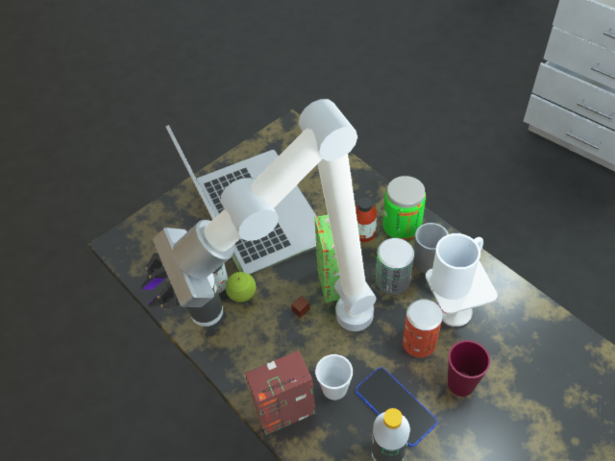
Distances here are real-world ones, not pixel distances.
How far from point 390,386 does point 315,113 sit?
609 mm

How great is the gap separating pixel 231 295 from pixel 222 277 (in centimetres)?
4.2

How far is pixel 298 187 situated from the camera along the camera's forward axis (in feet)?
5.22

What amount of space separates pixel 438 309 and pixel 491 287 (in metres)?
0.12

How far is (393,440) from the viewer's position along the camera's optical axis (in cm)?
109.9

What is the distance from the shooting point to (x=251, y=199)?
2.917ft

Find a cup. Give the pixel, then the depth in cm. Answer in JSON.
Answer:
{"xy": [333, 376], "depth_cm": 130.1}

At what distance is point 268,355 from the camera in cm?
134.2

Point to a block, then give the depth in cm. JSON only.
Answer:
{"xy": [301, 306], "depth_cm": 137.5}

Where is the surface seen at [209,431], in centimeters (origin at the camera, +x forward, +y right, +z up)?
(219.6, -32.1, -66.2)

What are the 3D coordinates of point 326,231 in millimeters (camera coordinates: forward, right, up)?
(1285, 36, -3)

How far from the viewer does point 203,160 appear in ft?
9.61

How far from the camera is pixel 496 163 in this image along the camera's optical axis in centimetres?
284.0

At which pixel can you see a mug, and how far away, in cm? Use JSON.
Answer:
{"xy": [458, 256], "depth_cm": 129.1}

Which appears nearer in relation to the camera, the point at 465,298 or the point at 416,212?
the point at 465,298

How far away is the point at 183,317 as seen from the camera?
4.609 ft

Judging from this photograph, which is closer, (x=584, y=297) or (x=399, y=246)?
(x=399, y=246)

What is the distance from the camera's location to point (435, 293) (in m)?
1.29

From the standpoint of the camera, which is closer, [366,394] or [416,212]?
[366,394]

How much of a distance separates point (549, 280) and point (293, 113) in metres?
1.28

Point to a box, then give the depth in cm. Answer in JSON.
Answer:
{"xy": [282, 392], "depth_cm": 113.2}
